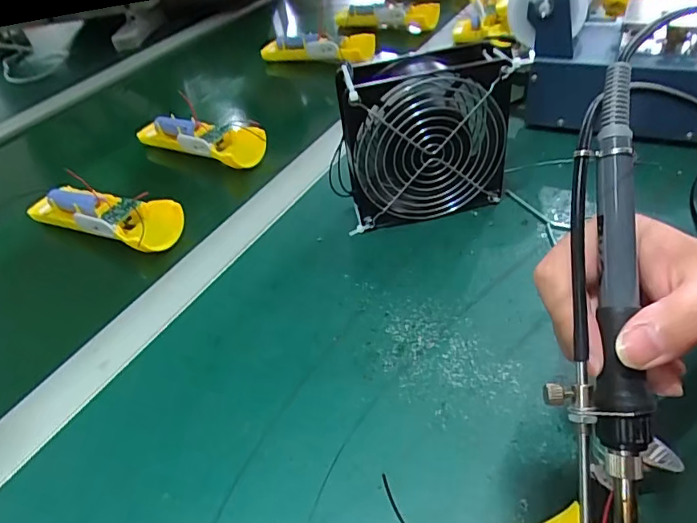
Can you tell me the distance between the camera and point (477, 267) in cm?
36.2

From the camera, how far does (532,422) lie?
27.1 centimetres

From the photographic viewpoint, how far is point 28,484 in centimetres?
28.7

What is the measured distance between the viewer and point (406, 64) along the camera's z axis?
341 mm

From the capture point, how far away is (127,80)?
34.47 inches

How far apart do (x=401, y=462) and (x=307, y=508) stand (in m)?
0.054

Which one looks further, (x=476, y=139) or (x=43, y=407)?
(x=476, y=139)

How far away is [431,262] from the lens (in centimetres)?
37.3

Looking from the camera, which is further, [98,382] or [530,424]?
[98,382]

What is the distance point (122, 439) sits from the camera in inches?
11.65

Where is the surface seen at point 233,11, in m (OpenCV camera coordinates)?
(-0.234, -0.510, 1.026)

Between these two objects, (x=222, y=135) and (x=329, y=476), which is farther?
(x=222, y=135)

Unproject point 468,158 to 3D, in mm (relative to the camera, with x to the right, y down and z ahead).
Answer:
(91, -78, 372)

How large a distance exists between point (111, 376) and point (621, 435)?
11.79 inches

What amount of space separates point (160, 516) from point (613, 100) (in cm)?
29.3

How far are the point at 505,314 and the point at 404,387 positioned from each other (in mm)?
87

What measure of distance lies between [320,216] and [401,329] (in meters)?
0.142

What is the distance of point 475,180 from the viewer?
38.5 centimetres

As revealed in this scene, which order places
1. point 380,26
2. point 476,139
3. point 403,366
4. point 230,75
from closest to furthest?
point 403,366 → point 476,139 → point 380,26 → point 230,75

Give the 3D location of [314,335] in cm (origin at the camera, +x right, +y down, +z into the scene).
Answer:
(-2.2, 5.0, 33.7)

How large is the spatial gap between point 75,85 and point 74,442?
0.787 meters

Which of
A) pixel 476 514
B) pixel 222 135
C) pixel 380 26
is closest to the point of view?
pixel 476 514

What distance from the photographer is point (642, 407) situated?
6.87 inches
